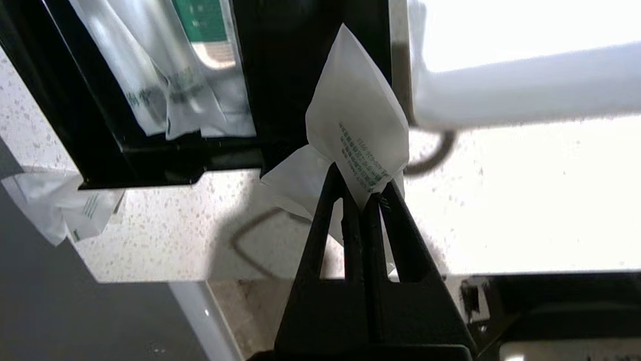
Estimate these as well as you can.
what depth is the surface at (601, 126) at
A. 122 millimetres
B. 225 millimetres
B. 225 millimetres
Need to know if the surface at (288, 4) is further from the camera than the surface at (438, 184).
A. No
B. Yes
A. No
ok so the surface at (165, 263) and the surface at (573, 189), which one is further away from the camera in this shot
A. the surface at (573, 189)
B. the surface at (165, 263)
B. the surface at (165, 263)
